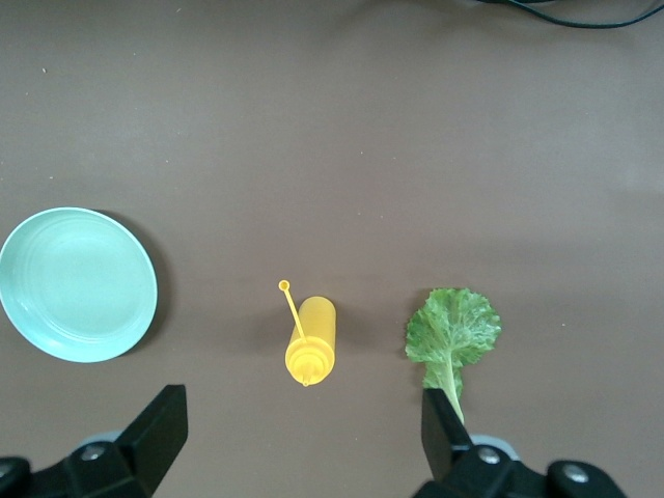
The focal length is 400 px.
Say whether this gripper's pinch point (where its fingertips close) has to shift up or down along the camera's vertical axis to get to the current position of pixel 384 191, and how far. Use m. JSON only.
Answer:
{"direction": "up", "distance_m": 0.132}

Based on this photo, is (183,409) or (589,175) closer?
(183,409)

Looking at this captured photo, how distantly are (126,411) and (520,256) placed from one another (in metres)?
0.566

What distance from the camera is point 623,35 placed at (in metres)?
0.460

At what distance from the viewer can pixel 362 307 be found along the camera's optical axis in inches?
20.44

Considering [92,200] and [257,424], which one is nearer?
[92,200]

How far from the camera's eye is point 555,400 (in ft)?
1.763

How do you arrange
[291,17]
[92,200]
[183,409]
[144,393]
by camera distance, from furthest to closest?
[144,393] > [92,200] > [291,17] > [183,409]

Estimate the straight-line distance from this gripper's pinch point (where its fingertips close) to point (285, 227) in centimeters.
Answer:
35.4

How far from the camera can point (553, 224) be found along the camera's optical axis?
0.497m

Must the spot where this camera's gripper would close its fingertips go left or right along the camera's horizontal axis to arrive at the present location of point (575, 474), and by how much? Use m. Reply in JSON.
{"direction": "right", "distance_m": 0.068}

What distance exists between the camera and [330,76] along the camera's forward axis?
0.472m

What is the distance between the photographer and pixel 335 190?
0.494 metres

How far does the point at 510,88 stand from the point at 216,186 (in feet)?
1.222

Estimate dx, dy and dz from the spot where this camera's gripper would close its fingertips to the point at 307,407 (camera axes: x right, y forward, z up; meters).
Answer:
(-0.026, 0.381, -0.153)

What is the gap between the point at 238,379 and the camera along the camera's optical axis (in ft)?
1.768

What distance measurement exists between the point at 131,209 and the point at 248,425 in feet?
1.076

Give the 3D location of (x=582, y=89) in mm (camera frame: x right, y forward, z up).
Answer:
(293, 470, 190)

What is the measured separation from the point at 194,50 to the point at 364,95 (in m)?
0.207

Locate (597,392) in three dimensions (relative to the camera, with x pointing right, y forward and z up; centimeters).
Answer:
(35.3, 53.4, -19.1)

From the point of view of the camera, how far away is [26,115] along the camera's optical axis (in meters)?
0.485

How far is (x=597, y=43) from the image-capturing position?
46.1cm

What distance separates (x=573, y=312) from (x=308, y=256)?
349 mm

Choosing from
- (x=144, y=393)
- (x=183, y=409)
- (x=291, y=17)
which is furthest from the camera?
(x=144, y=393)

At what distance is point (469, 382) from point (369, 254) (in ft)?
0.724

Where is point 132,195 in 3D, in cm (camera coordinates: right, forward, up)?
(-25.3, 49.9, 6.9)

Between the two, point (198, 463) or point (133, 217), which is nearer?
point (133, 217)
